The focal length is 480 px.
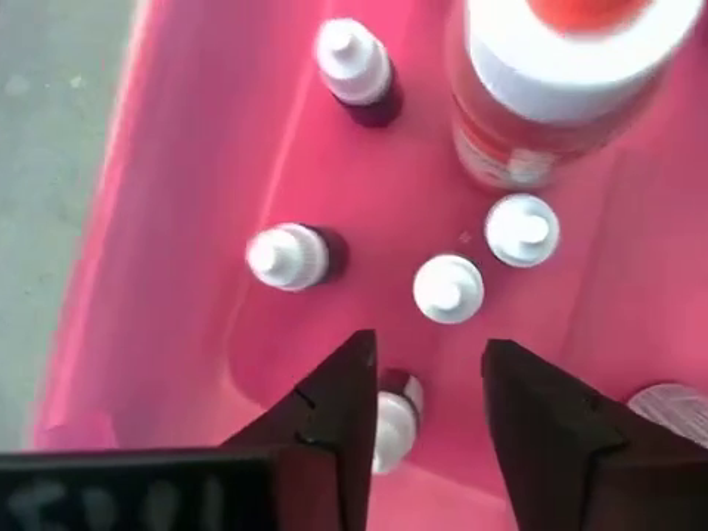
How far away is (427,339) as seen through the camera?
0.156 meters

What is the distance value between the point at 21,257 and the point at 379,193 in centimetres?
135.7

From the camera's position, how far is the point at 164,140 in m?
0.113

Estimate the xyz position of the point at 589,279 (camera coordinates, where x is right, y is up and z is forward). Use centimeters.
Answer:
(7.4, -0.4, 14.4)

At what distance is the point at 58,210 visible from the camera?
120.4 cm

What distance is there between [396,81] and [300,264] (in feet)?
0.208

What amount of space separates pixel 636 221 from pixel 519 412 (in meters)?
0.091

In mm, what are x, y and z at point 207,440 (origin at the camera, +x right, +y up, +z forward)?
(-48, -58, 161)

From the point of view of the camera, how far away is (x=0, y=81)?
1.226 meters

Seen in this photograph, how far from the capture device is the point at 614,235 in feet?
0.465

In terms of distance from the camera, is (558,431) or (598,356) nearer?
(558,431)

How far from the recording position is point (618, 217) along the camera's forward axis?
14.1 cm

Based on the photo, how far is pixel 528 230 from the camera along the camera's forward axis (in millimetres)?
107

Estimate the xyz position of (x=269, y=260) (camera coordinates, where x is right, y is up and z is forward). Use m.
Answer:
(-0.020, 0.001, 0.117)

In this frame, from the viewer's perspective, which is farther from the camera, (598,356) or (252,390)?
(252,390)

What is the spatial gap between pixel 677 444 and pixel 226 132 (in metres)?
0.124

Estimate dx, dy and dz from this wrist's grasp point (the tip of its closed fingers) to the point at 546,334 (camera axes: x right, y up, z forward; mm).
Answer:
(42, -2, 39)

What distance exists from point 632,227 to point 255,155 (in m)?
0.120

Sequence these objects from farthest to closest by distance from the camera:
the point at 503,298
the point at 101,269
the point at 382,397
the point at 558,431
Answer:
the point at 503,298
the point at 382,397
the point at 101,269
the point at 558,431

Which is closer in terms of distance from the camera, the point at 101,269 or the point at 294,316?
the point at 101,269

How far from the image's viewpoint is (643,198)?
5.50 inches

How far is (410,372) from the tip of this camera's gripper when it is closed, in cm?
5.1

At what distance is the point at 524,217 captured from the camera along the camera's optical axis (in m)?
0.109

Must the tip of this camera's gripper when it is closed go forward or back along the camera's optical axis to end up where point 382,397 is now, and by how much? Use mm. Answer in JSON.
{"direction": "forward", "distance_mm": 20}

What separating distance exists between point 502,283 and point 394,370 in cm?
4.5

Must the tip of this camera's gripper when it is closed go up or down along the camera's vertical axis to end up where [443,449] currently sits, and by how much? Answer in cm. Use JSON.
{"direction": "down", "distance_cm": 4.1}

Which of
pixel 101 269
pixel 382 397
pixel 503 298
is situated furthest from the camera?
pixel 503 298
